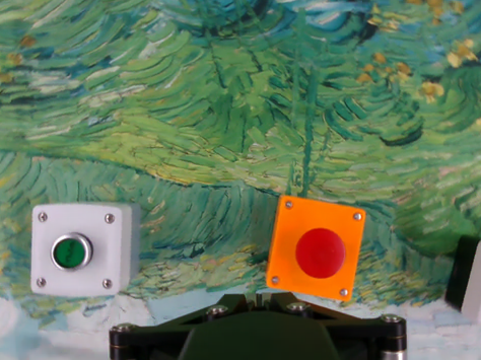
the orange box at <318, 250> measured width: 7.3 centimetres
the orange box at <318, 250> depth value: 36.2 centimetres
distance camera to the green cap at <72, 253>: 36.0 centimetres
